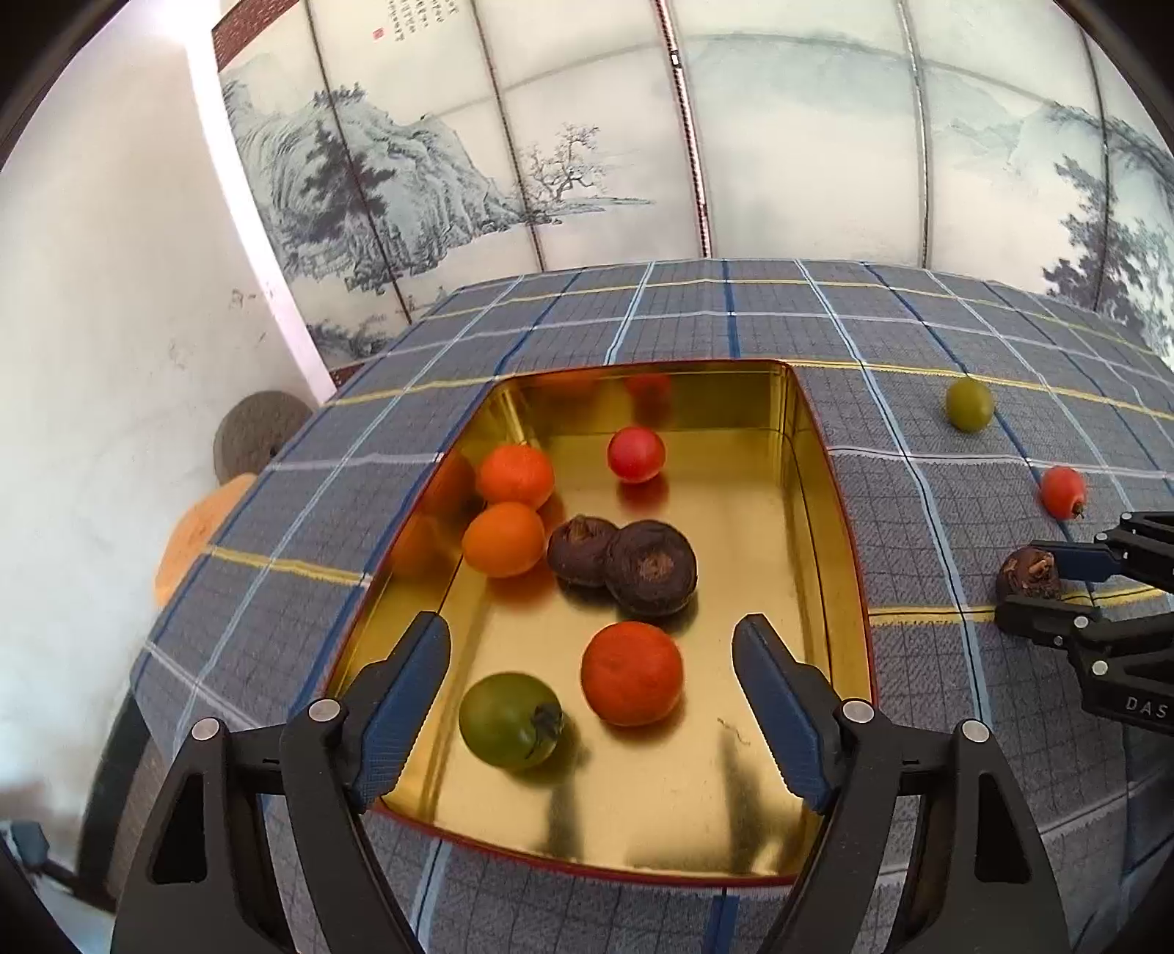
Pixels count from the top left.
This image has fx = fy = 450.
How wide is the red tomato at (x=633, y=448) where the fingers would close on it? 3.0 cm
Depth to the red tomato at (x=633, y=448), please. 23.2 cm
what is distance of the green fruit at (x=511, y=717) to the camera 13.3 cm
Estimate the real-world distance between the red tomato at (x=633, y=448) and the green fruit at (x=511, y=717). 14.7 cm
